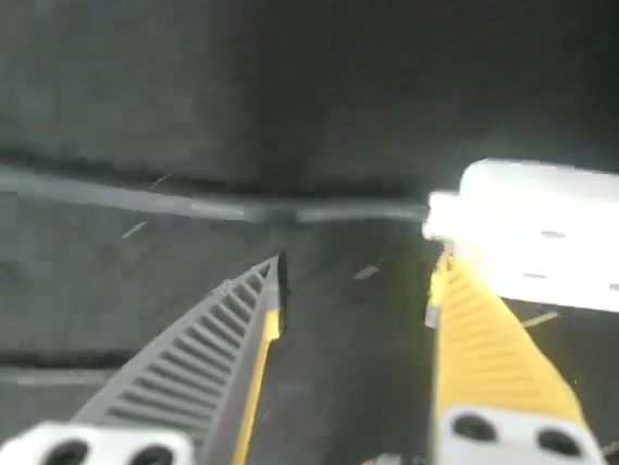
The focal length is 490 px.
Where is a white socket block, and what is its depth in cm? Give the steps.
Location: (559, 235)
Endpoints: (547, 303), (566, 166)
Size in the image = √((566 - 547)² + (303 - 166)²) = 138 px
Actual size ≈ 3.6 cm
Distance from the camera = focal length × actual size / size in the image = 490 × 3.6 / 138 = 12.8 cm
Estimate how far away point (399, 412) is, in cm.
17.4
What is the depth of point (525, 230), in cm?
12.0
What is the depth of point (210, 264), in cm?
14.2
